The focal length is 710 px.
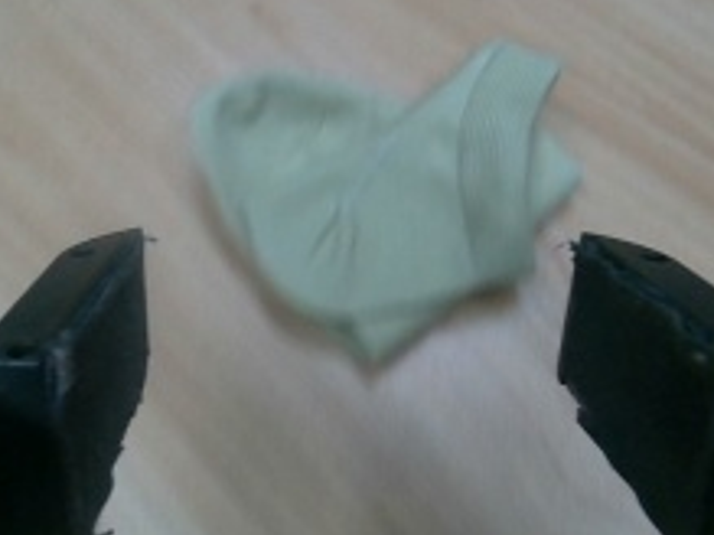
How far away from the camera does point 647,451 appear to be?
0.086m

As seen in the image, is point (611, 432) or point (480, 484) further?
point (480, 484)

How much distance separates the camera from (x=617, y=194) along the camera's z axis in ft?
0.687

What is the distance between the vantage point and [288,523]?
16.7 cm

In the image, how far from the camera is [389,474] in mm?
173

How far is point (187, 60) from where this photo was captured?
8.71 inches

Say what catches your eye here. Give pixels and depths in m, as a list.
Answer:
- crumpled sock [392,194]: 0.190 m

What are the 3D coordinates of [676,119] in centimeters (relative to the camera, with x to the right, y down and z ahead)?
(9.5, -4.5, 22.2)

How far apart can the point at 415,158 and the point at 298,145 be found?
0.033 metres

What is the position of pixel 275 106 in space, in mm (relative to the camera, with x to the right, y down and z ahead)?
(-23, -46, 199)

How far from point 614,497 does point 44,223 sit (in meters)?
0.165

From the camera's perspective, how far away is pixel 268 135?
0.198 meters

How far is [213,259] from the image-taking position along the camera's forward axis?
19.3 cm

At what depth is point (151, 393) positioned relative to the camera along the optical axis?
6.97 inches

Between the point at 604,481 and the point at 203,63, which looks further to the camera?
the point at 203,63

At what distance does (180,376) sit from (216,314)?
0.019m

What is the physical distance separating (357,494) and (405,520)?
1.3 cm

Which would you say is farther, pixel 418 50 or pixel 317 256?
pixel 418 50
